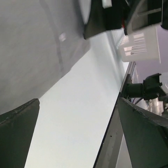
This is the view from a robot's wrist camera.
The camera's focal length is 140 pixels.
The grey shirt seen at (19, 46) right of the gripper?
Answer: no
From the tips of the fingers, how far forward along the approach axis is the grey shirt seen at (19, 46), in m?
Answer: 0.06 m
